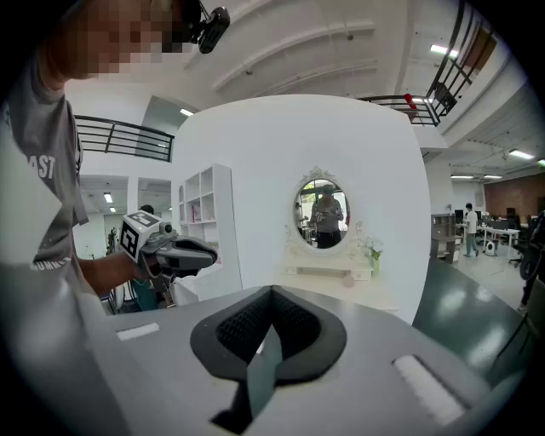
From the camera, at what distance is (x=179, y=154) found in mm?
2146

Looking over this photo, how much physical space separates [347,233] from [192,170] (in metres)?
2.329

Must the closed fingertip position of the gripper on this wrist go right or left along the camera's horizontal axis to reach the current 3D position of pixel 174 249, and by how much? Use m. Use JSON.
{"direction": "left", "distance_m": 0.174}

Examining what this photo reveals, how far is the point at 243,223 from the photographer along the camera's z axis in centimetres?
141.7

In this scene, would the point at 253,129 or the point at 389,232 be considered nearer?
the point at 389,232

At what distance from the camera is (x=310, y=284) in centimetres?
84.6

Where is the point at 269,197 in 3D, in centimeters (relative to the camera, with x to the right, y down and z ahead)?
(-4.1, -22.1, 122.9)

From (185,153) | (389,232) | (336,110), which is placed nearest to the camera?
(389,232)

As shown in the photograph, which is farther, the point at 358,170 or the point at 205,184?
the point at 205,184

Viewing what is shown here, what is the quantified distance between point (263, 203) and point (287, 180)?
1.058 ft

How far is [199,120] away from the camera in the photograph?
179.1cm

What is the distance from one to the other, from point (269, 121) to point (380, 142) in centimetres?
107.3

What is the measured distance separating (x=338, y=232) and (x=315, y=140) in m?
0.797

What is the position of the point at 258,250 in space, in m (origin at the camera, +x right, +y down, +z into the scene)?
(-0.162, 0.328, 1.340)

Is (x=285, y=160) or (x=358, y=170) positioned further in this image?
(x=285, y=160)

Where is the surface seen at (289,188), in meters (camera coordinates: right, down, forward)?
(0.137, -0.280, 1.124)

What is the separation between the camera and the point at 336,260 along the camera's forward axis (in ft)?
3.133

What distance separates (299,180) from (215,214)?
89.3cm

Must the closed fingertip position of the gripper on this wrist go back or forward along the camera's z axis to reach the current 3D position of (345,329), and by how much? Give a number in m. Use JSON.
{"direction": "back", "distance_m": 0.066}

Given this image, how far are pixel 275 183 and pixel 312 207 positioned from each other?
0.418m

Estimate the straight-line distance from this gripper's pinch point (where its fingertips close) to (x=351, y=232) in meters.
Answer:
0.984

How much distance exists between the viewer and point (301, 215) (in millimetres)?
1092

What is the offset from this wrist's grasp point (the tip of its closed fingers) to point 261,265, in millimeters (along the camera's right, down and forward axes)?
(-130, 436, 1233)

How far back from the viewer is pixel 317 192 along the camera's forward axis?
1.012 meters

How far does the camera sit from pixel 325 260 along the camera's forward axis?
0.994 metres

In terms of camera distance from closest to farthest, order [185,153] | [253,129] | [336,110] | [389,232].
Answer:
1. [389,232]
2. [336,110]
3. [253,129]
4. [185,153]

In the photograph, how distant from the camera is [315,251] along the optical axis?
102.6 centimetres
